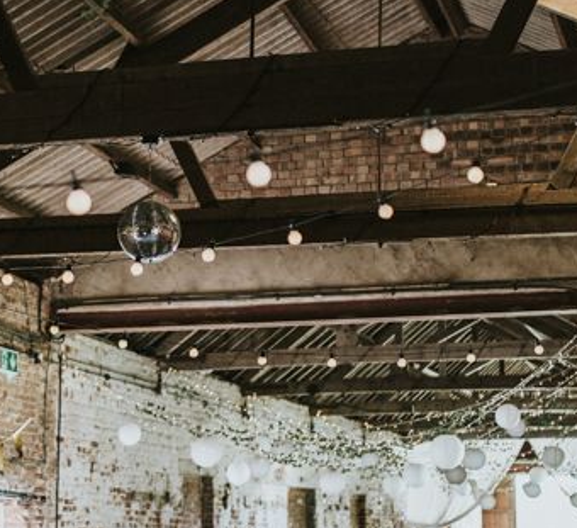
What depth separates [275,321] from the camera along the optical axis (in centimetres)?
1318

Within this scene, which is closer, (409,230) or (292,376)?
(409,230)

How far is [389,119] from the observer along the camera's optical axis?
692 centimetres

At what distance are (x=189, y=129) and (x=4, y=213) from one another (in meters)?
5.03

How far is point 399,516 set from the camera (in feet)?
87.6

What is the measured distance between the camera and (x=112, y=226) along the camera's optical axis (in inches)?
416

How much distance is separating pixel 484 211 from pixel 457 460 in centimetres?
405

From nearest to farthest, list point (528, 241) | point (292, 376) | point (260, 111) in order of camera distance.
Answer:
point (260, 111) → point (528, 241) → point (292, 376)

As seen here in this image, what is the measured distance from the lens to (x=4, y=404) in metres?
12.1

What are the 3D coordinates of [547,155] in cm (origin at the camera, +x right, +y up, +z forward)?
(224, 94, 1188)

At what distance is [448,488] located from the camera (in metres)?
20.4

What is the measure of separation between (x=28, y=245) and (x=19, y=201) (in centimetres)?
145

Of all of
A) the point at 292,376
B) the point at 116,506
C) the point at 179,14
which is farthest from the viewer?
the point at 292,376

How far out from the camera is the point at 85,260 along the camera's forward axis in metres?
13.0

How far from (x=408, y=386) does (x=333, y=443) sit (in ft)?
4.40

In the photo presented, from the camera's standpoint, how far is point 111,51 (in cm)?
1030

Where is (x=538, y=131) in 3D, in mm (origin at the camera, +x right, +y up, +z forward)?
(2180, 1153, 11955)

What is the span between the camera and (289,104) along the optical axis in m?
7.03

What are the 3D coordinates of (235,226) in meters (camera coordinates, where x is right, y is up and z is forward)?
(-0.41, 0.29, 10.36)

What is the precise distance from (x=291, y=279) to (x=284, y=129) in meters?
5.28

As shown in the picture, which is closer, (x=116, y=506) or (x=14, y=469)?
(x=14, y=469)

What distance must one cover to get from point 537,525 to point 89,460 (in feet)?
60.9

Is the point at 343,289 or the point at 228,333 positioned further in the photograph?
the point at 228,333
